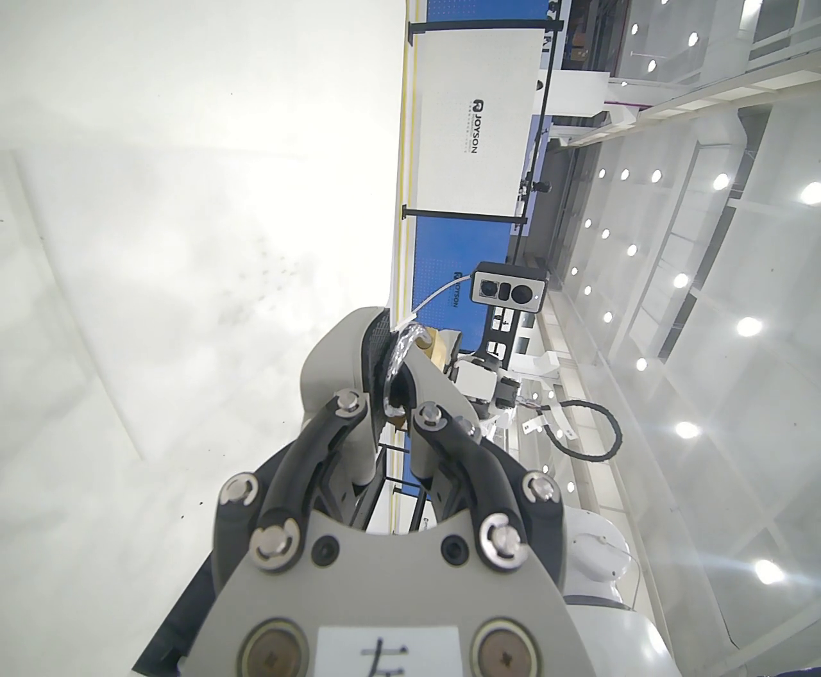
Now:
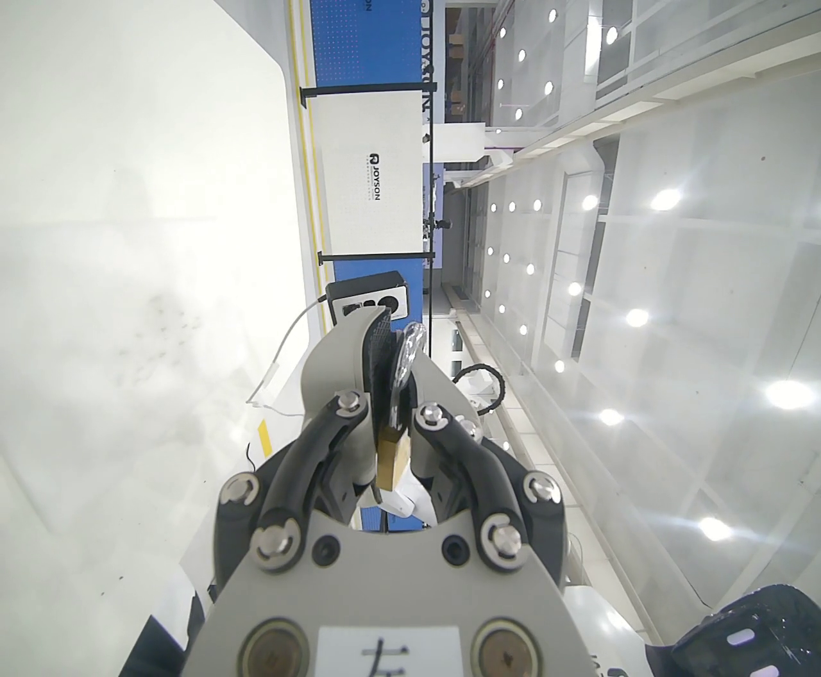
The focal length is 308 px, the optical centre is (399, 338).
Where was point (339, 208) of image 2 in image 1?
[431, 159]
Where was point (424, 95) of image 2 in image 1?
[547, 35]
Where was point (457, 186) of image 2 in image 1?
[563, 144]
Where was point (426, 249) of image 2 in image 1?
[518, 213]
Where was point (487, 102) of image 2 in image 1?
[615, 48]
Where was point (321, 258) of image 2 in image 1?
[404, 211]
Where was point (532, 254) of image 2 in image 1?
[638, 233]
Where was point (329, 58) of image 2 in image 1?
out of view
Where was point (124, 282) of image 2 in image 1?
[233, 219]
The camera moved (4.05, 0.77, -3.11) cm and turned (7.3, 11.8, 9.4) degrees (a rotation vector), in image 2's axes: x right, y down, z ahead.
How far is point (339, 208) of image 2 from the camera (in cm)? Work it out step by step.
Match in image 1: (431, 159)
Lens distortion: small
With the camera's turn undone = (431, 159) rotated by (-7.3, -11.8, -9.4) degrees = (342, 209)
Disparity in x = 342 - 339 = 3 px, too small to triangulate
Depth ~ 297.3 cm
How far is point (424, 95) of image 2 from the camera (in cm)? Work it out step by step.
Match in image 1: (547, 35)
Lens distortion: too large to triangulate
Depth ~ 265.0 cm
